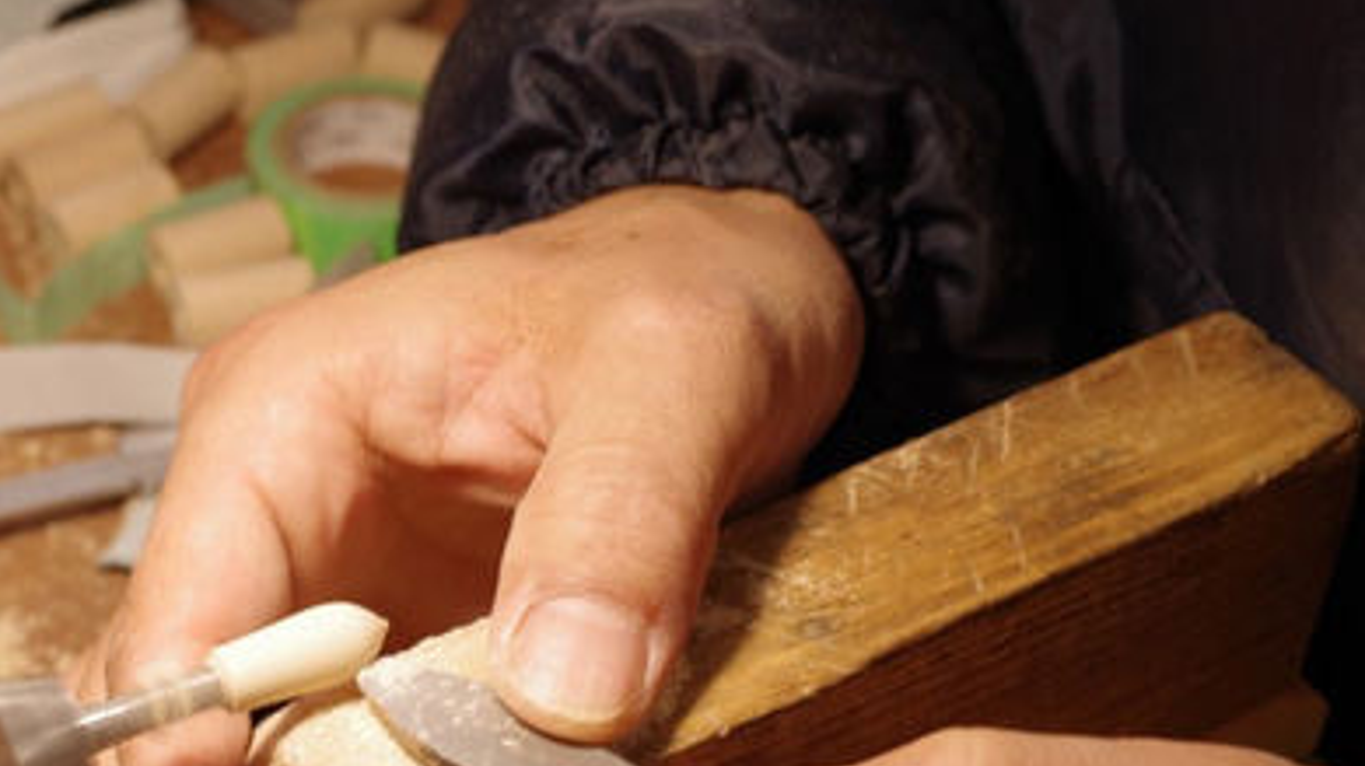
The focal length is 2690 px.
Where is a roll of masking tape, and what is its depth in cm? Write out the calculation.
Location: (337, 162)
Edge pixels: (316, 267), (355, 78)
Apparent span = √((355 - 316)² + (267 - 78)²) = 193 px
Real span ≈ 4.8 cm
Distance = focal length · real span / apparent span = 2690 · 4.8 / 193 = 66.9 cm
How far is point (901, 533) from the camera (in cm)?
43.0
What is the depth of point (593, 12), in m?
0.517
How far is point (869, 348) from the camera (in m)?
0.505
